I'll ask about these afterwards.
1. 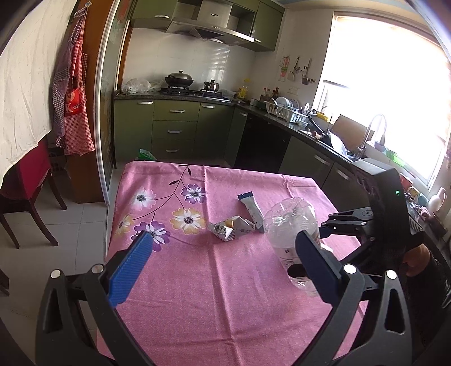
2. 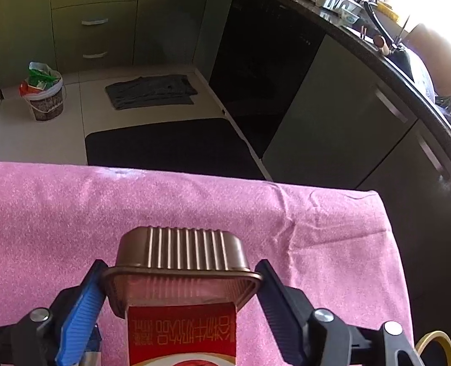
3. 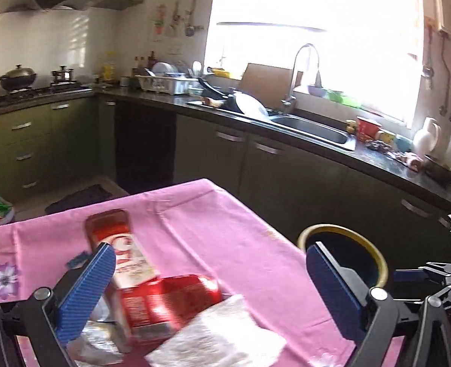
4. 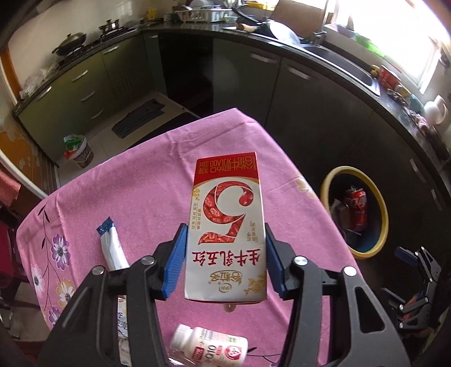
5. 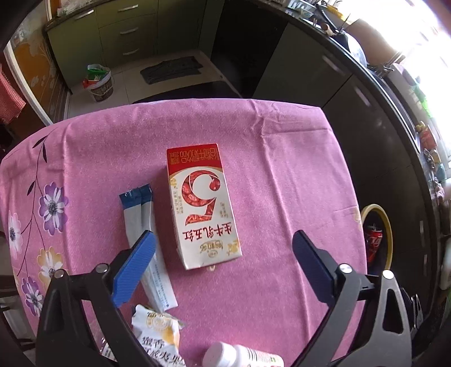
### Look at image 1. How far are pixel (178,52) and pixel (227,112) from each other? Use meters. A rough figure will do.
They're about 1.0 metres apart.

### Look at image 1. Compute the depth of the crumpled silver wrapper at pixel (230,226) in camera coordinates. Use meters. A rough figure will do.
0.3 metres.

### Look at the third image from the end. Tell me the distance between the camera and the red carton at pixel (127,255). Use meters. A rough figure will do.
About 0.3 metres from the camera.

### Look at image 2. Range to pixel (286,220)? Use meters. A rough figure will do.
0.2 metres or so.

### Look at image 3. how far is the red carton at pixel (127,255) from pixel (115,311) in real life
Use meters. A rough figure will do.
I'd say 0.1 metres.

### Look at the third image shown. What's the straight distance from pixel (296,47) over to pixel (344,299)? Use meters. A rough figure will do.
Close to 1.6 metres.

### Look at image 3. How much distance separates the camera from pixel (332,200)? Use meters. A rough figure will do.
Estimated at 0.8 metres.

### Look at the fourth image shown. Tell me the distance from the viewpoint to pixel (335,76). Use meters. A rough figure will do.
Roughly 0.4 metres.

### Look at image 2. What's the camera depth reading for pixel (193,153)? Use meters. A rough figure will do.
About 1.2 metres.

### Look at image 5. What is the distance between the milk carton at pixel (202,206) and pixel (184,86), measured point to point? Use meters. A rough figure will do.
1.3 metres or so.

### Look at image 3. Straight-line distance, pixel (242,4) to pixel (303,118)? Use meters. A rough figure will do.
Close to 1.0 metres.

